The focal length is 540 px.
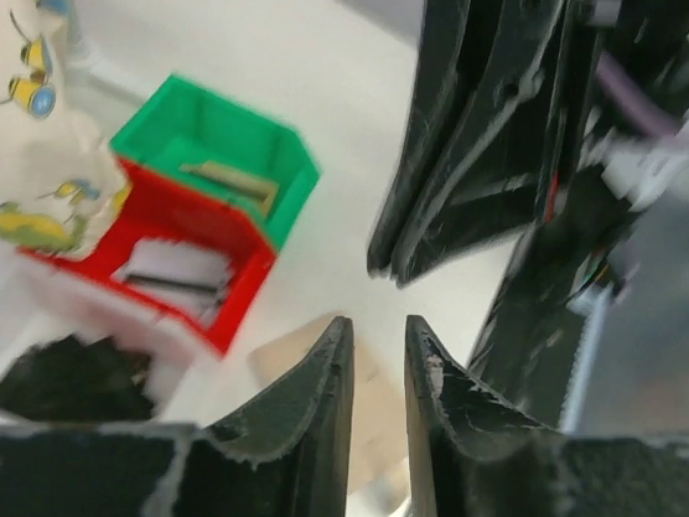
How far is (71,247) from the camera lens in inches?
15.35

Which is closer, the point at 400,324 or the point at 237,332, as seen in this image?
the point at 237,332

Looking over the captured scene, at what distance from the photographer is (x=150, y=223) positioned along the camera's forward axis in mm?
552

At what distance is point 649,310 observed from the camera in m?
0.670

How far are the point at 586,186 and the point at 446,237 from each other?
427 millimetres

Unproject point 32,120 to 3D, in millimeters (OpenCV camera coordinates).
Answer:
(-169, -75, 304)

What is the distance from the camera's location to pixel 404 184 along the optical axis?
19.7 cm

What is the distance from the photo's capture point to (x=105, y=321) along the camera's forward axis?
46.5 centimetres

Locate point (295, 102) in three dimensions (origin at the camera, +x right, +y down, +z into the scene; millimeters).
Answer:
(-62, -203, 703)

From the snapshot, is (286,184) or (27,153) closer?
(27,153)

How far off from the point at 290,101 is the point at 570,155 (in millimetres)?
532

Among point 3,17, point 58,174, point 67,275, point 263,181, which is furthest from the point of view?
point 263,181

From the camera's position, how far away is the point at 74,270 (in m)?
0.438

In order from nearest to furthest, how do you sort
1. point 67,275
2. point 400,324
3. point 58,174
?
point 58,174, point 67,275, point 400,324

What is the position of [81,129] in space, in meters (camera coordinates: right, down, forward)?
(-0.158, -0.078, 0.336)

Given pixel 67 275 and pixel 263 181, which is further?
pixel 263 181

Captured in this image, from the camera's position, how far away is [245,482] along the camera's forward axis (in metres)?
0.046

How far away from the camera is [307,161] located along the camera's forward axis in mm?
585

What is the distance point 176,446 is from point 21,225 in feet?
1.206

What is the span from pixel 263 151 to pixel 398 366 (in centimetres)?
27.5

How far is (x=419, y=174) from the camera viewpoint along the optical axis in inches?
7.81

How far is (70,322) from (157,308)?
107mm

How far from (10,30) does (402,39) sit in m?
0.654
